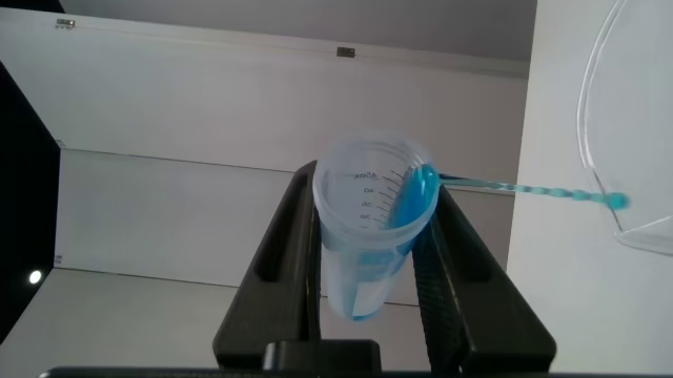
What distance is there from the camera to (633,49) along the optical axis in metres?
0.205

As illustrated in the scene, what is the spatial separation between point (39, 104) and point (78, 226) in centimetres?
40.6

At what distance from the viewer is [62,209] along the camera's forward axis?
3.732ft

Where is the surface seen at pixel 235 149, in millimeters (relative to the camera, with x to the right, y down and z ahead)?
(-293, -117, 1045)

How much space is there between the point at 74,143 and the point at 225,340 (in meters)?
1.311

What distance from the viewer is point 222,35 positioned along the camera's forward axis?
0.827 meters

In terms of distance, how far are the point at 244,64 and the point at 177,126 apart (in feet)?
1.025

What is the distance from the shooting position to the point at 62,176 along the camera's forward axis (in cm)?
112.7

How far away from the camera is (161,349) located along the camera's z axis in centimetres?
100.8

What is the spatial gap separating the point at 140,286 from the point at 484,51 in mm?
1323

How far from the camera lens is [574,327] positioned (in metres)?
0.228

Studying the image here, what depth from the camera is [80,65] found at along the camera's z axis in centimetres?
88.3

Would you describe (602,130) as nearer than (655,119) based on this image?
No

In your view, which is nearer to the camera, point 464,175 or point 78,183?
point 464,175

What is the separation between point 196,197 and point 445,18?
93.8 cm

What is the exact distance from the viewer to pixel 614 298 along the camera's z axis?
200 mm

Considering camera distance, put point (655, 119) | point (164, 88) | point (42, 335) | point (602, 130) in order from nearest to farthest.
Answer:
point (655, 119), point (602, 130), point (164, 88), point (42, 335)

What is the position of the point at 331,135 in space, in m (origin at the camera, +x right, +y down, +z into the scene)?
(0.004, -0.148, 0.977)

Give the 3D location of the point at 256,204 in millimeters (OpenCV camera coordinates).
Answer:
(-242, 54, 1109)

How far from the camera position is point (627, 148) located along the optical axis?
0.202 meters

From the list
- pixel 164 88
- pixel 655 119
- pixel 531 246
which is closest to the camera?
pixel 655 119

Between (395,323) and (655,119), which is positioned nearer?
(655,119)

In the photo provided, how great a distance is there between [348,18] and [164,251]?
94.3 centimetres
